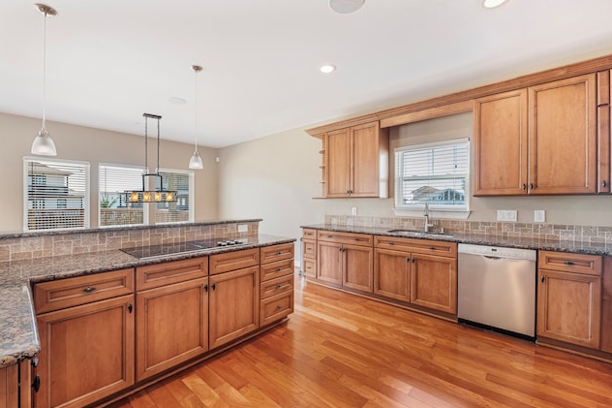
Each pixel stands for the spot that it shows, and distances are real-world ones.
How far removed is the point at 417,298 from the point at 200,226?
257 centimetres

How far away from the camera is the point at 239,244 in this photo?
8.27 ft

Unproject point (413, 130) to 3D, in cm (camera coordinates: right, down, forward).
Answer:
(149, -103, 379)

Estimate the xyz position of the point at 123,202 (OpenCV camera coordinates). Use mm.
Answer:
(-3720, -40, 5509)

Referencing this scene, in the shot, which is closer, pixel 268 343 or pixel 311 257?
pixel 268 343

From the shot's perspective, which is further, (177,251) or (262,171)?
(262,171)

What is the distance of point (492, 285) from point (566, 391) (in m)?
0.94

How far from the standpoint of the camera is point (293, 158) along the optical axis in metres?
5.23

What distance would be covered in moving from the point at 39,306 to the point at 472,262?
3.43 m

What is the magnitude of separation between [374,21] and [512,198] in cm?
239

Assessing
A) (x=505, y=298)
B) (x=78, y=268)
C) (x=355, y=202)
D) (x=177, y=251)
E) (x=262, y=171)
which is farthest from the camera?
(x=262, y=171)

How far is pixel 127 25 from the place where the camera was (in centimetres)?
216

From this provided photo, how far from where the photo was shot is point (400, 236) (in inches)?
129

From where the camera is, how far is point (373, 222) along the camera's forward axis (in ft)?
13.8

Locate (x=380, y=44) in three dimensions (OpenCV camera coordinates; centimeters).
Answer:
(67, -144, 244)

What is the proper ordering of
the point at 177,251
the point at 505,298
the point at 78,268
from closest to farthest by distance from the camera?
1. the point at 78,268
2. the point at 177,251
3. the point at 505,298

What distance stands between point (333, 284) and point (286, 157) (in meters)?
2.64

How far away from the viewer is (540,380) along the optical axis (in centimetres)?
201

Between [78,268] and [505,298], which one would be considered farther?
[505,298]

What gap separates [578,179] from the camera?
245 centimetres

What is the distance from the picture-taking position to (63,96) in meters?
3.62

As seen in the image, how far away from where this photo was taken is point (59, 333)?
155 cm

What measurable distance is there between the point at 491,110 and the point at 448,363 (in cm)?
253
